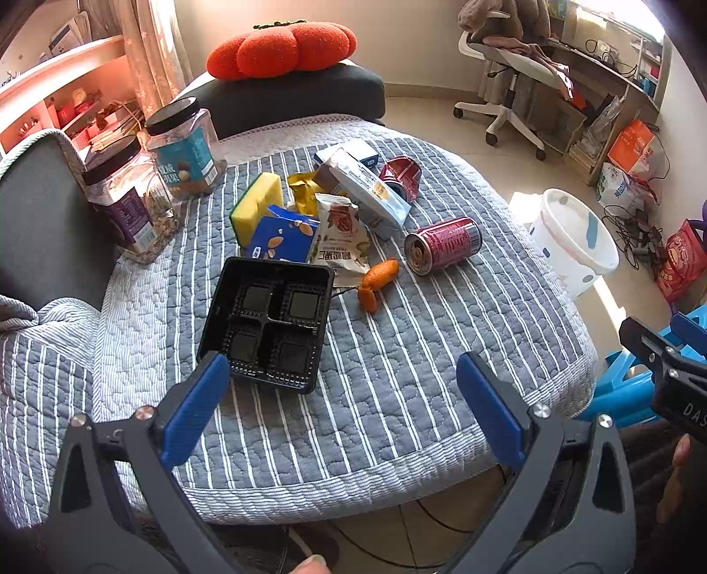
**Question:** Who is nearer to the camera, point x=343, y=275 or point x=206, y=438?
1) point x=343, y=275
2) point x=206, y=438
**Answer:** 2

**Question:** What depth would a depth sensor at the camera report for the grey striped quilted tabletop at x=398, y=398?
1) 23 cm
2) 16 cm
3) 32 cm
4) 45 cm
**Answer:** 1

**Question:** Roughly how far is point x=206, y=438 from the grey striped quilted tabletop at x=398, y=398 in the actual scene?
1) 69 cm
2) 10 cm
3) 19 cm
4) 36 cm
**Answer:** 3

